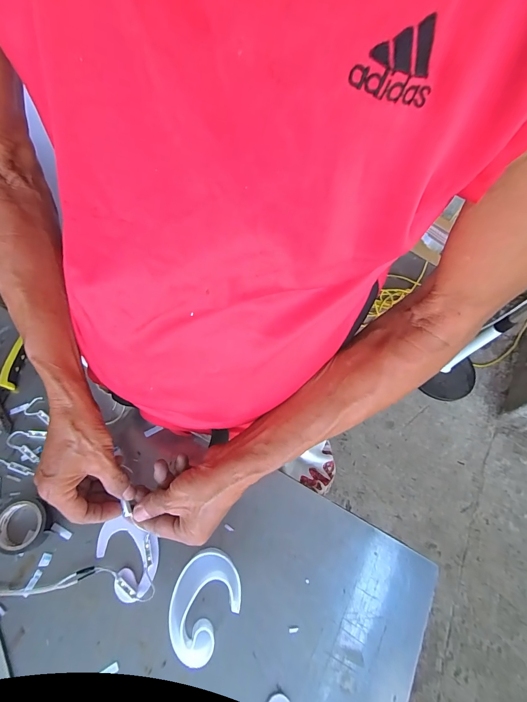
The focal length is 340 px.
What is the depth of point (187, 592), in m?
0.327
